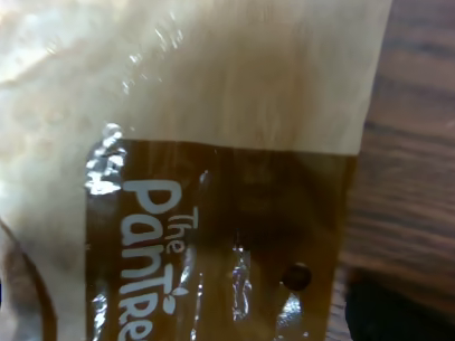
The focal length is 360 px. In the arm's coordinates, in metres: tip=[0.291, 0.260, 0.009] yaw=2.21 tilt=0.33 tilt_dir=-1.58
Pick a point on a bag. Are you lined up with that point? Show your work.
Bag: pixel (158, 159)
Spot straight below the gripper: (184, 275)
Gap right in the picture ~ -0.006 m
Gap up in the picture ~ 0.034 m
Picture right, in the arm's axes = (cos(yaw), sin(yaw)) = (cos(2.21), sin(2.21)) = (-0.597, 0.803)
Picture up, in the arm's axes = (-sin(yaw), cos(yaw)) = (-0.803, -0.597)
Move = gap right * picture right + gap up * picture up = -0.006 * (-0.597, 0.803) + 0.034 * (-0.803, -0.597) = (-0.024, -0.025) m
Goal = tip + move = (0.291, 0.260) + (-0.024, -0.025) = (0.267, 0.235) m
Length of the move = sqrt((-0.024)**2 + (-0.025)**2) = 0.035 m
Lined up (within 0.02 m)? 0.035 >= 0.02, so no
